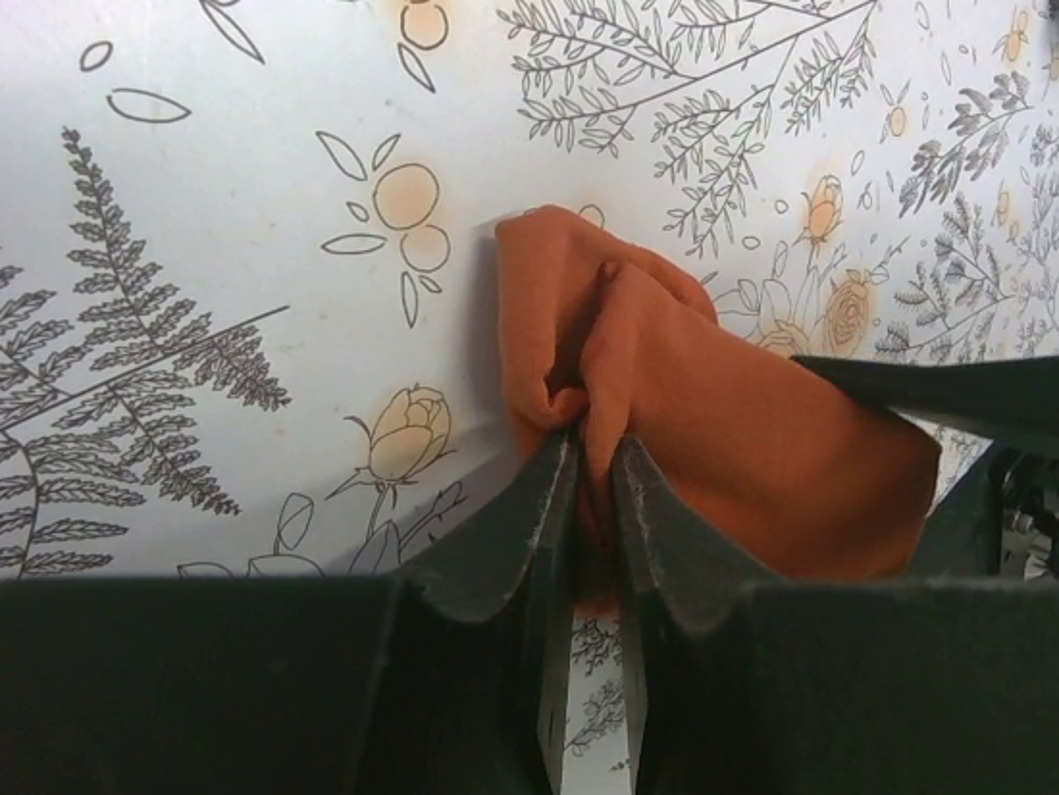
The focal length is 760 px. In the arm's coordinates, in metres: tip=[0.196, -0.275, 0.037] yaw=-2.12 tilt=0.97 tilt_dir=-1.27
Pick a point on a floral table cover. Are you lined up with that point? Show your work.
Floral table cover: at (284, 101)
Spot straight below the gripper: (533, 429)
Offset right in the image ≈ -0.049 m
Offset up in the image ≈ 0.064 m
Image right, in the arm's axes = (cos(yaw), sin(yaw)) = (cos(-2.12), sin(-2.12)) = (-0.522, -0.853)
Image up, in the arm's axes = (-sin(yaw), cos(yaw)) = (0.853, -0.522)
Move = offset right × image right + offset up × image up = -0.049 × (-0.522, -0.853) + 0.064 × (0.853, -0.522) = (0.080, 0.008) m
New position = tip + move = (0.196, -0.275) + (0.080, 0.008) = (0.276, -0.267) m
Length of the move = √(0.080² + 0.008²) = 0.080 m
Lined up (within 0.02 m)? 0.080 ≥ 0.02, so no
